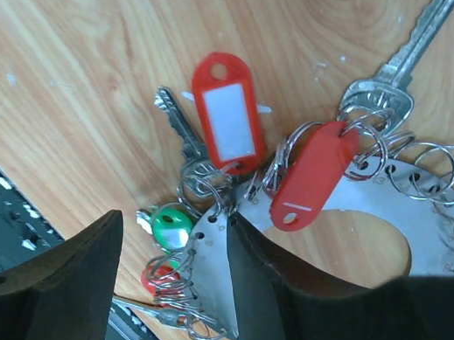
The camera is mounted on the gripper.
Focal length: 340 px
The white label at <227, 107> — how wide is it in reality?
14 mm
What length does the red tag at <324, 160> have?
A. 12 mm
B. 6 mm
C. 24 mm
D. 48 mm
D. 48 mm
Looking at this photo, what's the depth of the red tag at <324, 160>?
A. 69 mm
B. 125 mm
B. 125 mm
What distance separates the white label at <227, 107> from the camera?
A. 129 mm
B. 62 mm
A. 129 mm
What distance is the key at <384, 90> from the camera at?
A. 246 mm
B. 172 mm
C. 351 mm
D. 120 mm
D. 120 mm
